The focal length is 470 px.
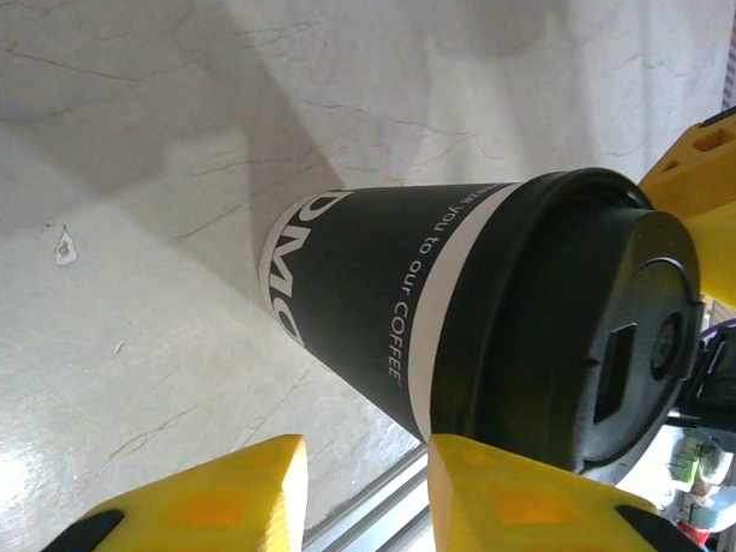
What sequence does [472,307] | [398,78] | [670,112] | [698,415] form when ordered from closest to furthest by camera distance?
[472,307], [398,78], [698,415], [670,112]

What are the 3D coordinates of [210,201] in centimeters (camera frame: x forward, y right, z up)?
(16.2, -5.4, 2.6)

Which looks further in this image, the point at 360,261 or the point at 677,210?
the point at 677,210

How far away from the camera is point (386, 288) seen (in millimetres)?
110

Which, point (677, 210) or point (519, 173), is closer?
point (677, 210)

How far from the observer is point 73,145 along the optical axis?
133 millimetres

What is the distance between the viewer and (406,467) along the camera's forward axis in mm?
265

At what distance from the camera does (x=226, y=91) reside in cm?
15.8

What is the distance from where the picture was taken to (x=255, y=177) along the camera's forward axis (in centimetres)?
17.1

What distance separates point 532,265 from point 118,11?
0.13 m

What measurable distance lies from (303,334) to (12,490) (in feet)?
0.33

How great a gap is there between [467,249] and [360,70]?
4.92 inches

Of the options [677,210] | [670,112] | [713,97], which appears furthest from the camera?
[713,97]

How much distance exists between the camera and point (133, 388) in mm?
158

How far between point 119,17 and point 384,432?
20.9 centimetres

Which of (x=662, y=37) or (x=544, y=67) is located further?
(x=662, y=37)

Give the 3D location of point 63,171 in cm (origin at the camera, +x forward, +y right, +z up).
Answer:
(13.3, -8.7, 3.0)

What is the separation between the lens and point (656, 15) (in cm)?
34.9

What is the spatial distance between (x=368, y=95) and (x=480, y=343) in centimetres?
14.0

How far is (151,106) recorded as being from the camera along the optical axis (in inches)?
5.67

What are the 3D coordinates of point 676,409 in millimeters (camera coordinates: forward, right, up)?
(343, 226, -98)

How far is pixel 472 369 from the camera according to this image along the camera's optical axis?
0.289 ft

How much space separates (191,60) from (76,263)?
73 mm
